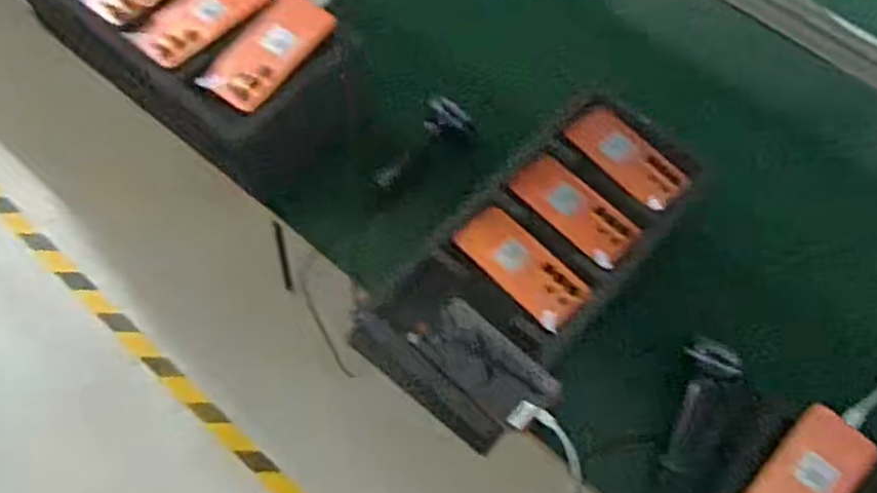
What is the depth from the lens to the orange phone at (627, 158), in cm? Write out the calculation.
Edge pixels: (577, 116), (676, 201)
Real size across the view: about 18.2 cm
Size in pixels = sqrt((676 - 577)^2 + (201 - 116)^2) = 130 px
Focal length: about 710 px
Depth = focal length * real size / size in pixels = 710 * 18.2 / 130 = 99.4 cm
